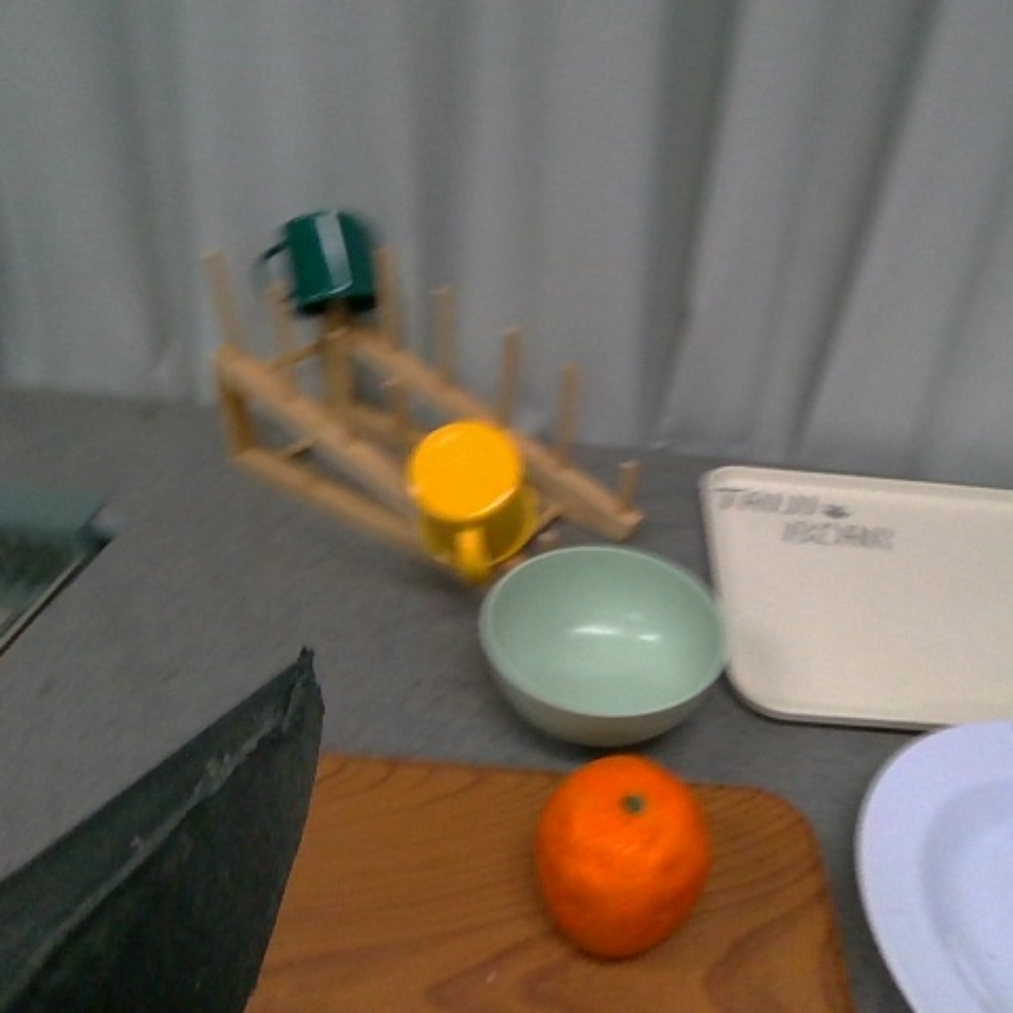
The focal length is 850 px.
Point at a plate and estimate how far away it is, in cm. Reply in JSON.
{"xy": [973, 933], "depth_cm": 38.7}
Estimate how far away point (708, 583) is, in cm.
59.7
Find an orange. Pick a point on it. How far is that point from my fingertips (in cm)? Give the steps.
Where the fingertips would meet: pixel (667, 672), depth: about 10.2 cm
Orange: pixel (621, 834), depth: about 33.4 cm
Forward = object depth - fingertip depth = 33.4 - 10.2 = 23.2 cm
Right of the fingertips: about 0.6 cm
Down from the fingertips: about 10.7 cm
Straight-line distance = sqrt(forward^2 + right^2 + down^2) = sqrt(23.2^2 + 0.6^2 + 10.7^2) = 25.6 cm
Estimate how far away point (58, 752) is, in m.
0.438
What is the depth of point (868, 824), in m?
0.406
